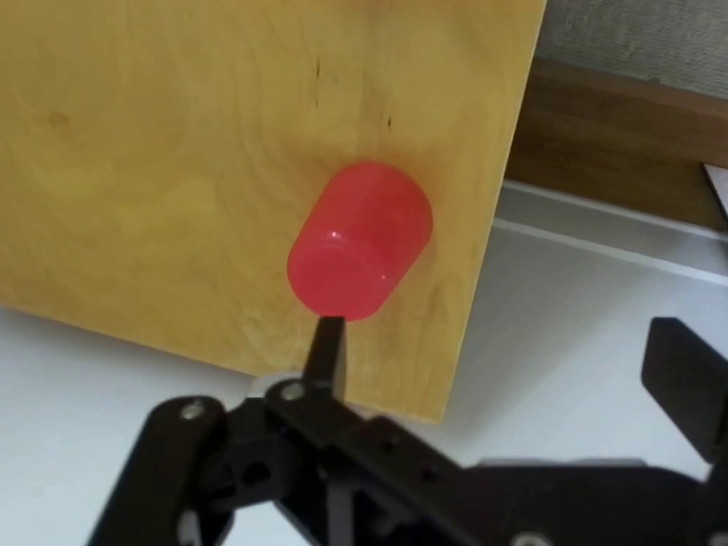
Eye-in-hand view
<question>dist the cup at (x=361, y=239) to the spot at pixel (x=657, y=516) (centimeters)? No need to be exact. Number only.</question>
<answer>22</answer>
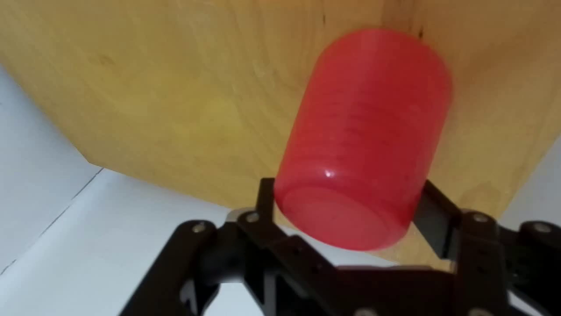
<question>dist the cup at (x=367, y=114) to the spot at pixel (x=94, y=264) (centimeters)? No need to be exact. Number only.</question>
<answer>47</answer>
